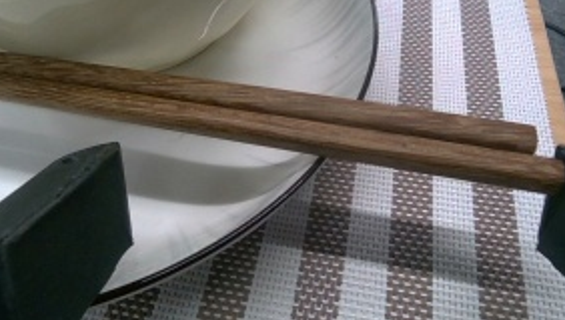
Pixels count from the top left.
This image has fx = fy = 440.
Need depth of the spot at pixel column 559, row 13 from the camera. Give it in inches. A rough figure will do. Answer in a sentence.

The spot at pixel column 559, row 13 appears at a camera distance of 41 in.

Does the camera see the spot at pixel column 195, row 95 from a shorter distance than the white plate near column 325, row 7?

yes

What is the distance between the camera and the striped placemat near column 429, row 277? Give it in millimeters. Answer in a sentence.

In this image, the depth of the striped placemat near column 429, row 277 is roughly 111 mm.

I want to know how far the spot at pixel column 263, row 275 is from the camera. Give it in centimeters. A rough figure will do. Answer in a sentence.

The range from the camera to the spot at pixel column 263, row 275 is 11 cm.

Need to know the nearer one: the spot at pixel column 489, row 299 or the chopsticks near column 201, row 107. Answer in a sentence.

Depth-wise, of the spot at pixel column 489, row 299 and the chopsticks near column 201, row 107, the nearer is the chopsticks near column 201, row 107.

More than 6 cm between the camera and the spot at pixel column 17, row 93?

yes

